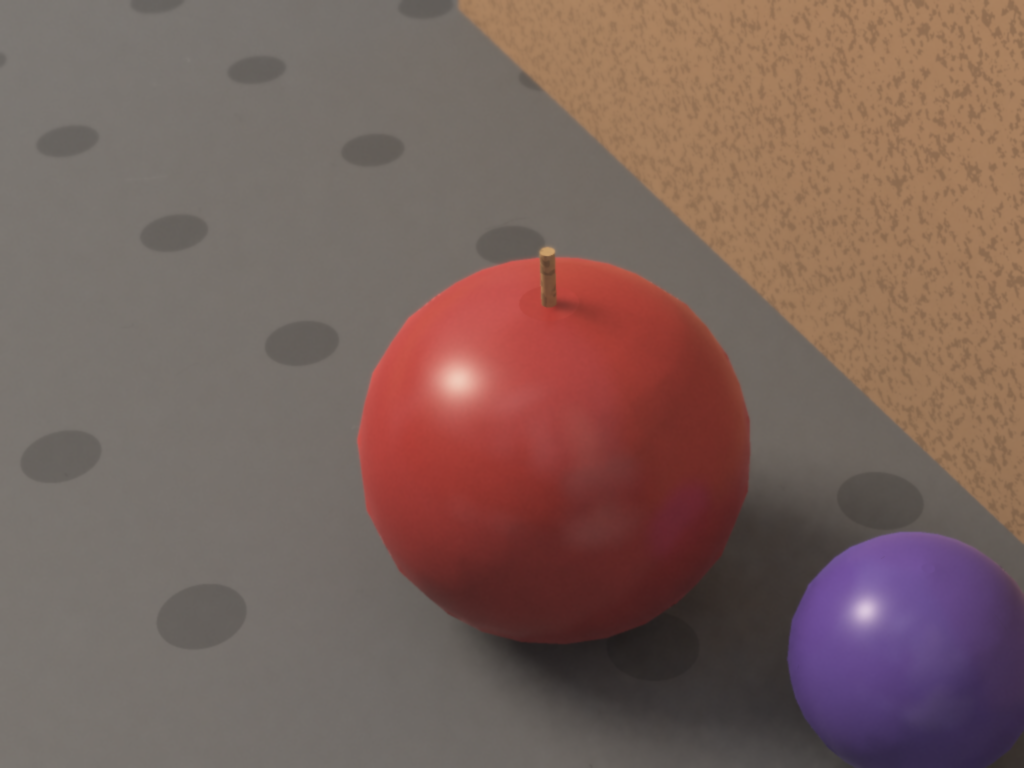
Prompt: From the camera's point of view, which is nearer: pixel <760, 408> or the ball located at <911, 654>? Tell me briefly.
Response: Going with the ball located at <911, 654>.

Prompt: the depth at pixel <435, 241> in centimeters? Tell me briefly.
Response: About 40.3 cm from the camera.

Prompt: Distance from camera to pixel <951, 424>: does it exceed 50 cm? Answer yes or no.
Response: no

